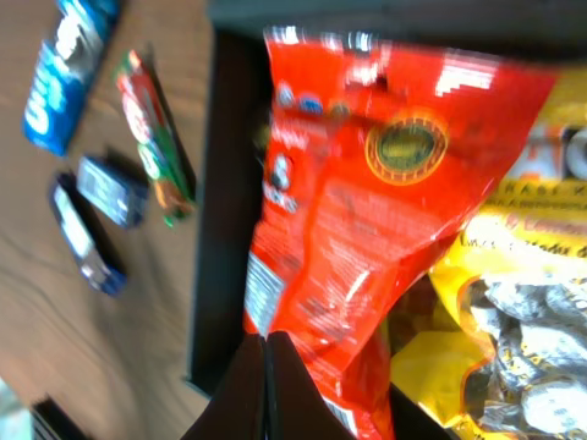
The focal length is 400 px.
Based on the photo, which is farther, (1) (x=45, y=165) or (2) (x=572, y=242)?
(1) (x=45, y=165)

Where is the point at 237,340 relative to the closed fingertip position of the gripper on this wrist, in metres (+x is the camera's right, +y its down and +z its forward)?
(-0.025, 0.036, 0.137)

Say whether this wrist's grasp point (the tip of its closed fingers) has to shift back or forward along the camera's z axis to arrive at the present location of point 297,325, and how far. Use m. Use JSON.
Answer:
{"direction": "forward", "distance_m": 0.067}

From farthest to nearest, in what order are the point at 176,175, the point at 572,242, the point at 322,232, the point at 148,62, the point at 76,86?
1. the point at 76,86
2. the point at 148,62
3. the point at 176,175
4. the point at 322,232
5. the point at 572,242

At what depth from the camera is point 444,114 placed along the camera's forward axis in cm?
13.4

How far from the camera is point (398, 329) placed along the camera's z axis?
17.0cm

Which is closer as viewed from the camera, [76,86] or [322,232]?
[322,232]

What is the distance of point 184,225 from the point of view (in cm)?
30.9

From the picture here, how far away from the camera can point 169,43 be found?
0.294 metres

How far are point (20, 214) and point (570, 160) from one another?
573 mm

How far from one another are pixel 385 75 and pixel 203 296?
139 mm

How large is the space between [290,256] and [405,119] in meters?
0.070

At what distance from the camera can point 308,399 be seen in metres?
0.064

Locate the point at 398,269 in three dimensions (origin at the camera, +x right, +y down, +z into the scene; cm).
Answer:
(3.5, 1.7, 13.6)

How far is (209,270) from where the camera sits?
20.9 centimetres

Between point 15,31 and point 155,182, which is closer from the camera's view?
point 155,182

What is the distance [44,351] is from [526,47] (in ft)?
1.945

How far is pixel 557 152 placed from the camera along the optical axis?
128 mm

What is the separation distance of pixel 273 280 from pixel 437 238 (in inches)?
2.99

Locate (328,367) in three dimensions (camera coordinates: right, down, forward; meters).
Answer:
(0.013, 0.054, 0.148)

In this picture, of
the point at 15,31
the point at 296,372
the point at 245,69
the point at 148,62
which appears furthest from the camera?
the point at 15,31

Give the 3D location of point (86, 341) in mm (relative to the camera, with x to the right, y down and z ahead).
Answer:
(-234, 137, 428)

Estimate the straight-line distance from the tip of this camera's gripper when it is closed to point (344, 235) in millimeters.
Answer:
67

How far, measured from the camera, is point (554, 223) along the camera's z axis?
12.5cm

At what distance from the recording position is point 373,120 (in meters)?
0.148

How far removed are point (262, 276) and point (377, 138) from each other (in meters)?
0.083

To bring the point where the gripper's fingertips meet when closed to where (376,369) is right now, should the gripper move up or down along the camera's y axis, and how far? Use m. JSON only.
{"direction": "down", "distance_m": 0.021}
